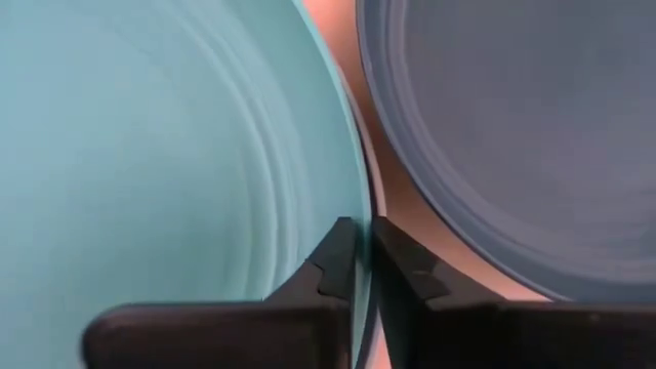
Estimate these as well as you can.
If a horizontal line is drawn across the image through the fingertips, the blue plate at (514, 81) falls above it.
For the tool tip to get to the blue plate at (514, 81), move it 6.6 cm right, 4.8 cm up and 4.8 cm forward.
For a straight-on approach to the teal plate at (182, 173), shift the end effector 6.3 cm left and 1.7 cm up.
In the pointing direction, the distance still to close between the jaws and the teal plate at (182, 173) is 1.9 cm.
